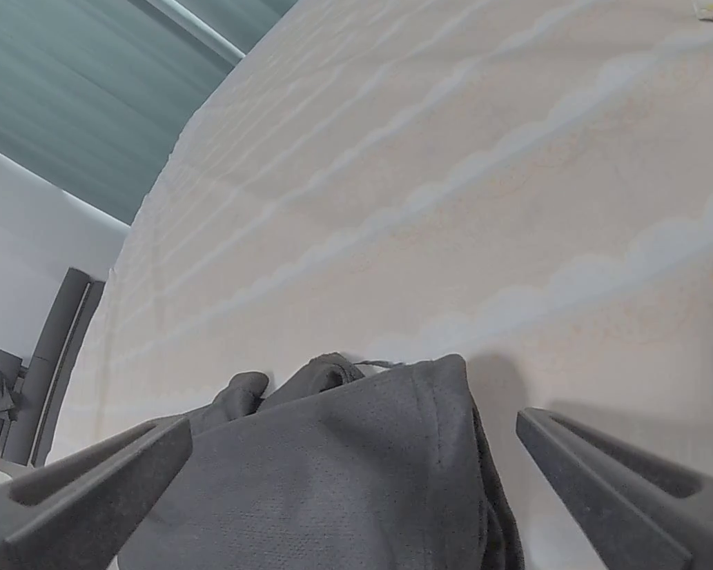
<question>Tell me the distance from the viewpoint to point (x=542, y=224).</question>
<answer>5.0in.</answer>
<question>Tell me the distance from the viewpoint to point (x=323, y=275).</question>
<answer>8.4in.</answer>
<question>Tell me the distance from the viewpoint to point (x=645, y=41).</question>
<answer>4.4in.</answer>
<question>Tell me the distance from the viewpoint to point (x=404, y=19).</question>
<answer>11.3in.</answer>
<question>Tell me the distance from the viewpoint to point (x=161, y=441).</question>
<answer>3.1in.</answer>
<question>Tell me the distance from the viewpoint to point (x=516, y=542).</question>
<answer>3.6in.</answer>
